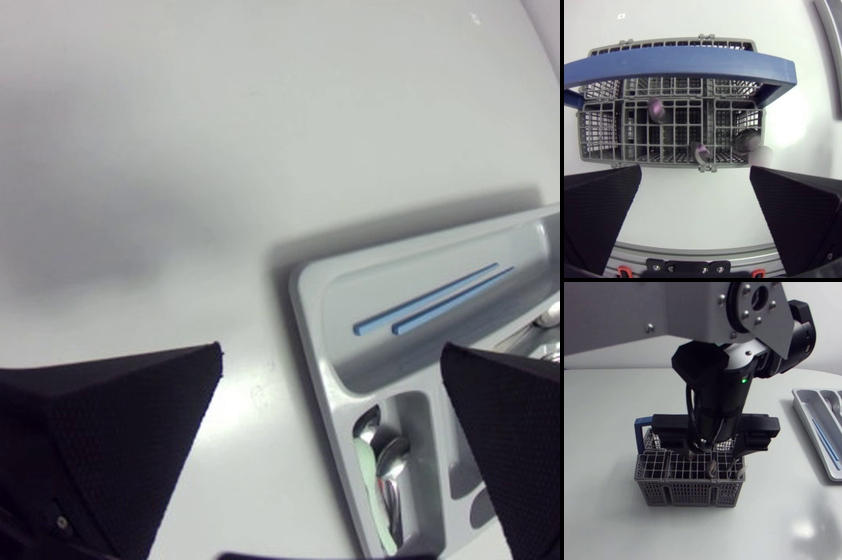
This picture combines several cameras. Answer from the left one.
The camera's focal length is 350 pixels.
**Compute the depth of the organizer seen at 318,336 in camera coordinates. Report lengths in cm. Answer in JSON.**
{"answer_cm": 18.8}

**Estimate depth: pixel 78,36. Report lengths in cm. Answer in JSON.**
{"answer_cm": 16.4}

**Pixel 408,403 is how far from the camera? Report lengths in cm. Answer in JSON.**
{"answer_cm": 22.5}

